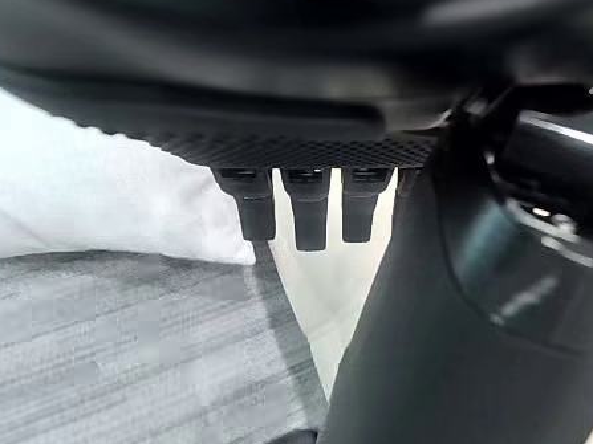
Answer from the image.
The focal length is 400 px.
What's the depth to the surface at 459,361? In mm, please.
Approx. 67 mm
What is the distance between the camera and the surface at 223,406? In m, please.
Approx. 0.579 m
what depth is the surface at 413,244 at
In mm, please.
Approx. 74 mm
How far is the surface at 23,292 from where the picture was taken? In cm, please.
Approx. 59.4 cm
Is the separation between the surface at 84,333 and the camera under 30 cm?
No
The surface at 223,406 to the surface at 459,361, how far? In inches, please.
Approx. 22.6 in
